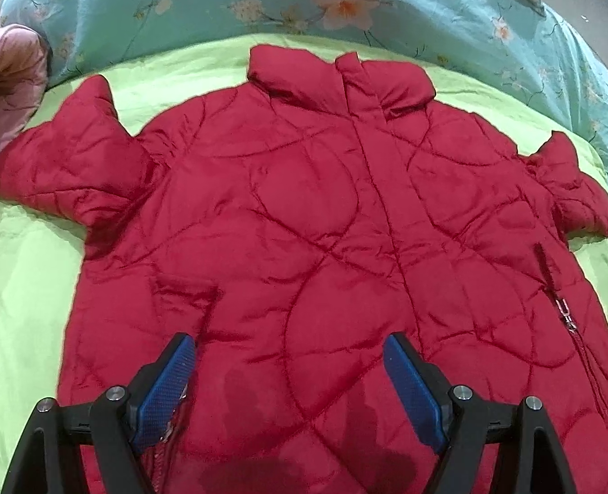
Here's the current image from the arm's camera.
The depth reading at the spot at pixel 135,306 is 148 millimeters.
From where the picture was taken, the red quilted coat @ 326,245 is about 189 millimeters away.
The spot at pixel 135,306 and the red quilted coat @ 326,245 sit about 133 millimeters from each other.
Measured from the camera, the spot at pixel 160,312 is 147 millimeters away.
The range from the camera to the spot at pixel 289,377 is 140 millimeters.
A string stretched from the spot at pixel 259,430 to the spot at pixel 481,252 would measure 208 millimeters.
